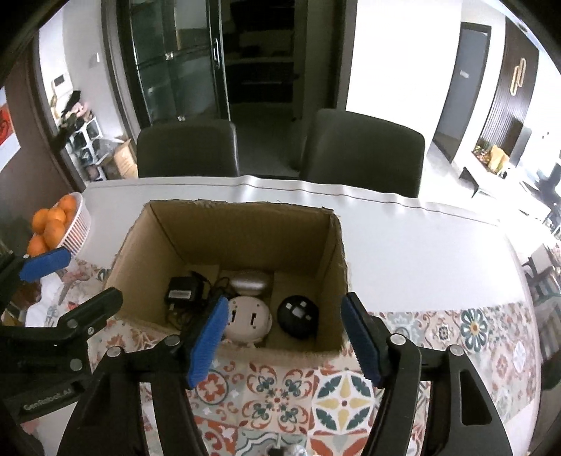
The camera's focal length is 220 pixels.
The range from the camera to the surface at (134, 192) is 19.3 in.
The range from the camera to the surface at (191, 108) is 47.5 in.
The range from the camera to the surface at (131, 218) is 17.0 in.
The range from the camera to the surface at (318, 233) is 10.0 in.
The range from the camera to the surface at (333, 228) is 8.7 in.
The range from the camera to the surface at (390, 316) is 12.0 in.
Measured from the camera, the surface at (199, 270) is 13.3 in away.
